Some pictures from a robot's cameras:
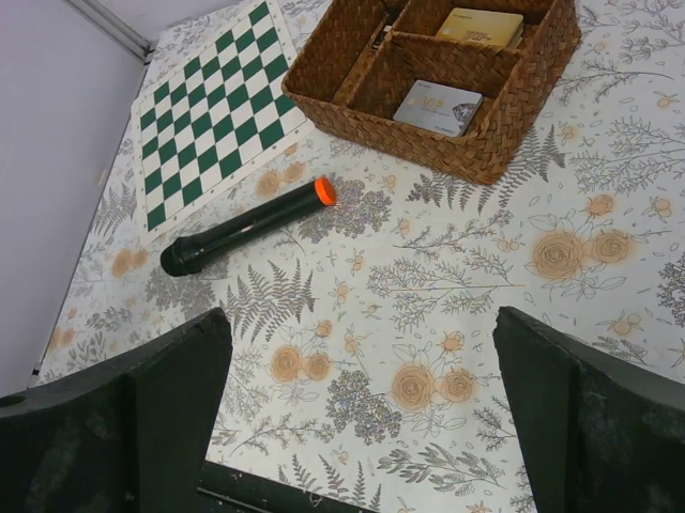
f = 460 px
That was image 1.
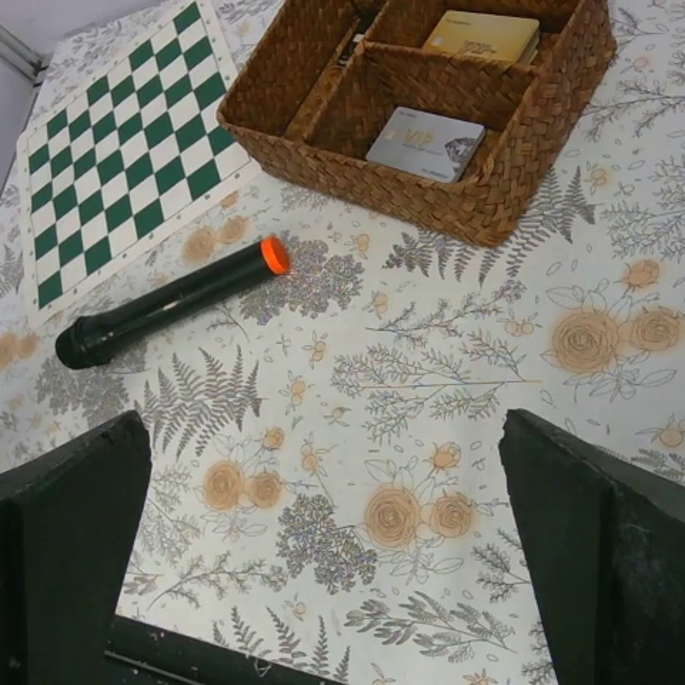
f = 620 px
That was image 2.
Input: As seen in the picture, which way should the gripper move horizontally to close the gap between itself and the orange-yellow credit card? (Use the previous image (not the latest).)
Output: right
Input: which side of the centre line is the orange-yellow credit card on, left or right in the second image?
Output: right
